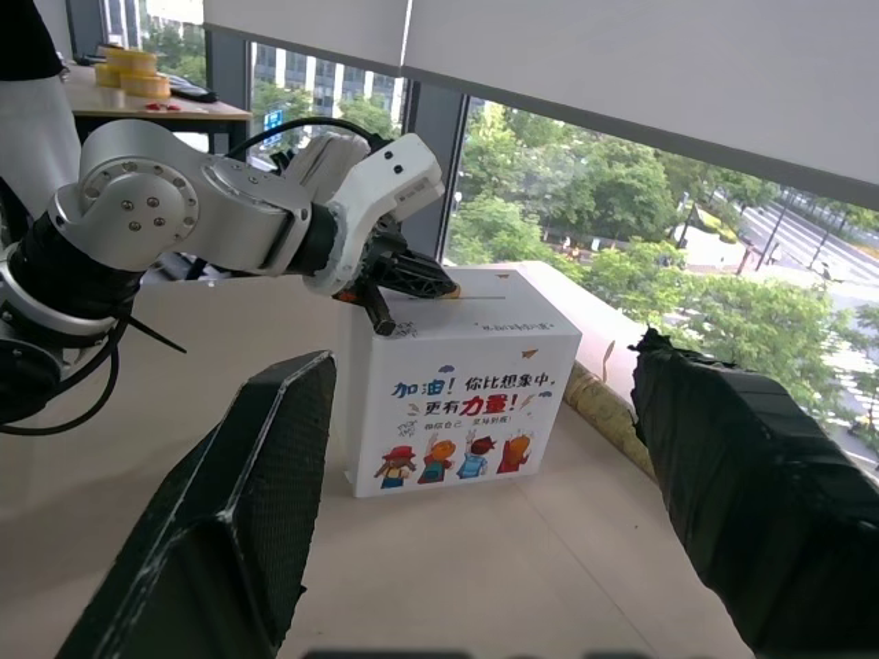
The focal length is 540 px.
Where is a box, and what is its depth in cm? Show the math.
Position in the image: (447, 401)
Endpoints: (446, 299), (472, 483)
Apparent span = √((472 − 446)² + (483 − 299)²) = 186 px
Actual span ≈ 17.2 cm
Depth = focal length × actual span ÷ apparent span = 540 × 17.2 ÷ 186 = 49.9 cm
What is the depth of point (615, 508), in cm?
48.8
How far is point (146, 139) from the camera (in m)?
0.282
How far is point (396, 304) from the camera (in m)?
0.463
